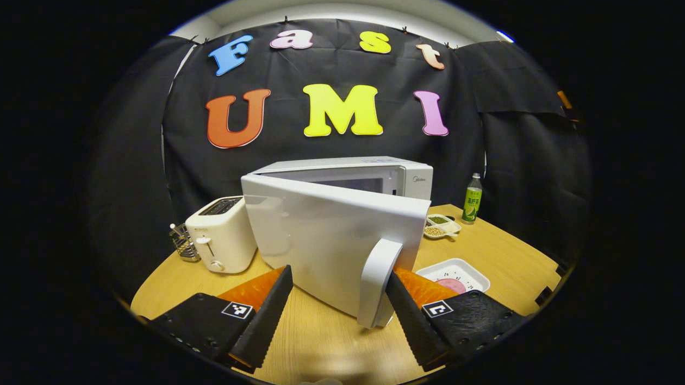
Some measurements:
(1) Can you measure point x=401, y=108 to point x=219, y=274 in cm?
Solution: 95.5 cm
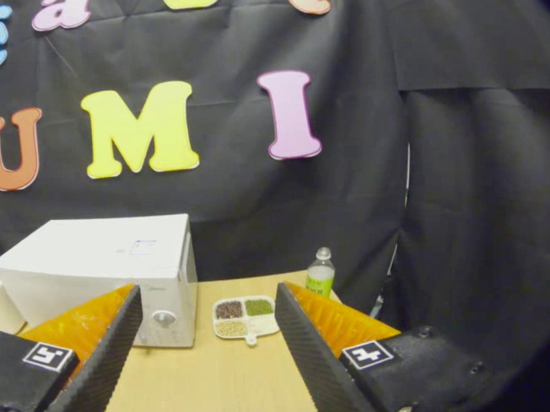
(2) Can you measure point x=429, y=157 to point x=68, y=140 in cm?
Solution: 123.1 cm
